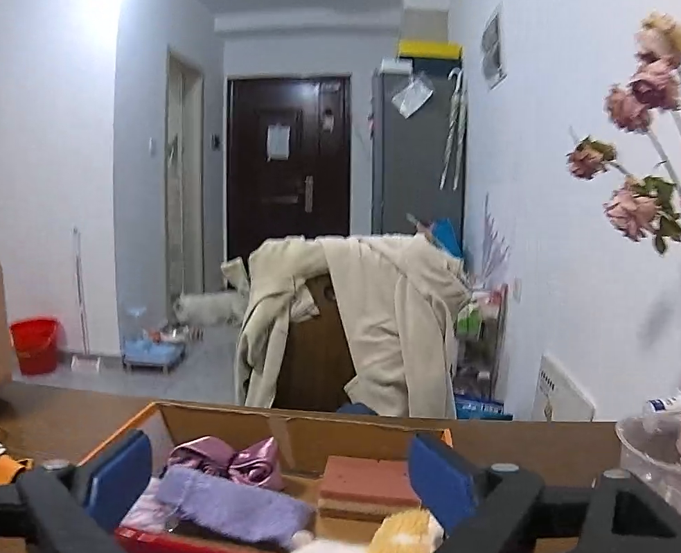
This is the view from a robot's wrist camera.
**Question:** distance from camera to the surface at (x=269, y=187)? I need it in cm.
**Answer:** 472.1 cm

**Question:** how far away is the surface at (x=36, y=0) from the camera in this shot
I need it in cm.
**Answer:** 243.9 cm

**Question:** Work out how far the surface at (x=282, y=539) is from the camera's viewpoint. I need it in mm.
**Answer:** 385 mm

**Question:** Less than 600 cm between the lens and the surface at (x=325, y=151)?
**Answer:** yes

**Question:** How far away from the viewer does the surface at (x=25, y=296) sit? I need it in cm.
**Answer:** 275.2 cm

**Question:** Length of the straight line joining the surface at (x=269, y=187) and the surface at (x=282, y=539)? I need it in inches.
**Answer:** 177.2 in

